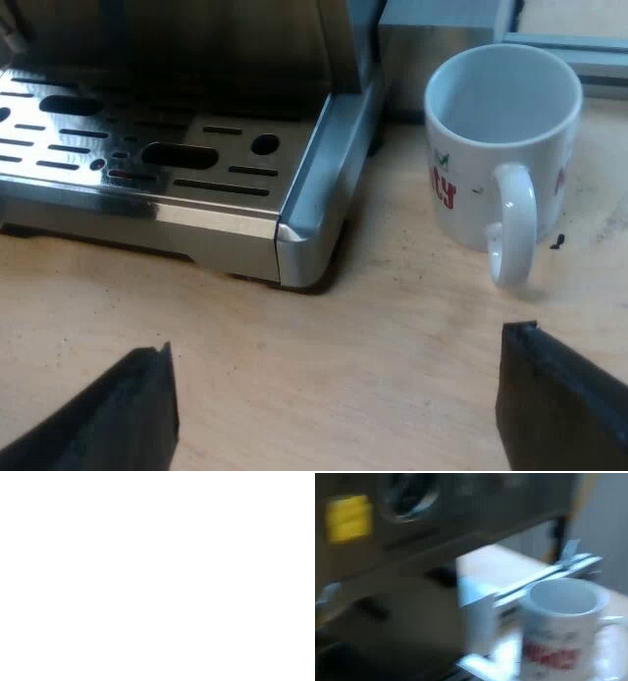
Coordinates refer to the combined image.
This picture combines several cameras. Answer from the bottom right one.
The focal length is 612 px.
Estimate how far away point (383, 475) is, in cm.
31.0
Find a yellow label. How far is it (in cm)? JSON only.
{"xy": [347, 520], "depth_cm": 30.3}
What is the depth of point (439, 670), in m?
0.570
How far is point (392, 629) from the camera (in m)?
0.512
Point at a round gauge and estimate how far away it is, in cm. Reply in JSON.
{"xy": [410, 476], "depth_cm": 32.3}
